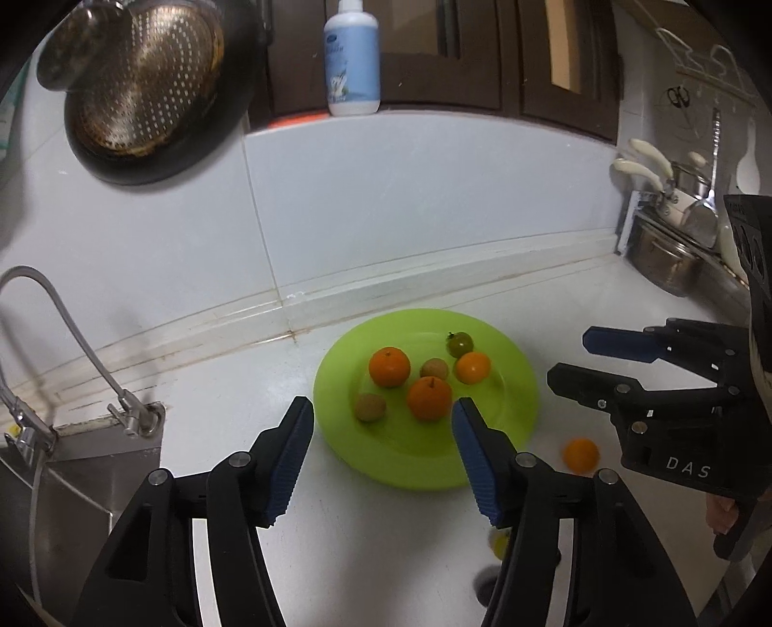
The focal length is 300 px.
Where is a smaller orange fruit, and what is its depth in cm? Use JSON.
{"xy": [473, 367], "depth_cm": 27.7}
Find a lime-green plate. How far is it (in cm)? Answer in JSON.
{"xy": [521, 386], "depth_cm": 26.9}
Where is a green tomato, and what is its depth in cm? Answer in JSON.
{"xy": [460, 344], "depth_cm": 30.7}
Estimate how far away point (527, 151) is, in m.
0.333
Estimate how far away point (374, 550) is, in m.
0.178
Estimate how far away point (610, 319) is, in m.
0.361
